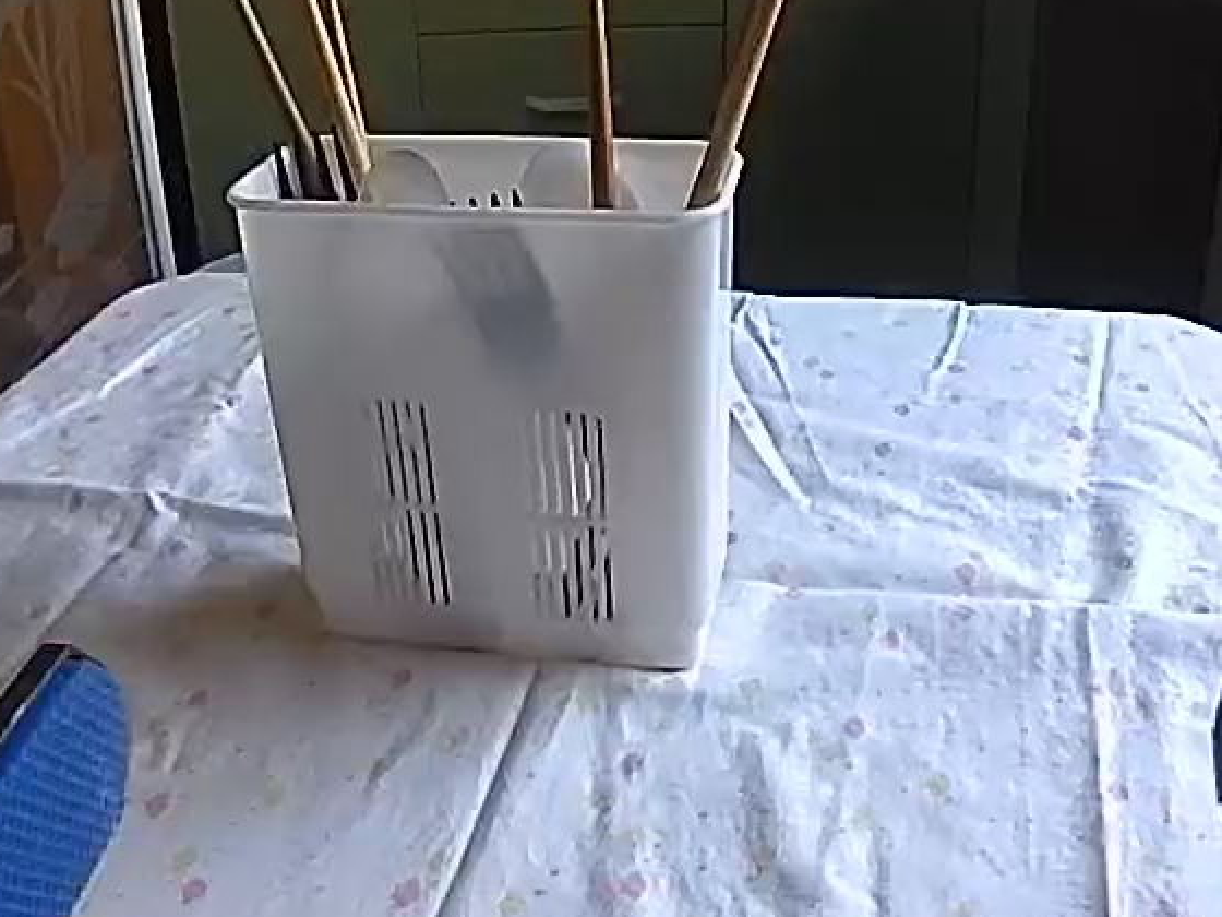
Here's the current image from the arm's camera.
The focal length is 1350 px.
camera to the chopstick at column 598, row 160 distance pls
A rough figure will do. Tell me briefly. The chopstick at column 598, row 160 sits about 40 cm away.
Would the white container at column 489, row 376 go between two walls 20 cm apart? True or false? true
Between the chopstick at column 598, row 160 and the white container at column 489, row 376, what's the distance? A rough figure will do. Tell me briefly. It comes to 7 cm.
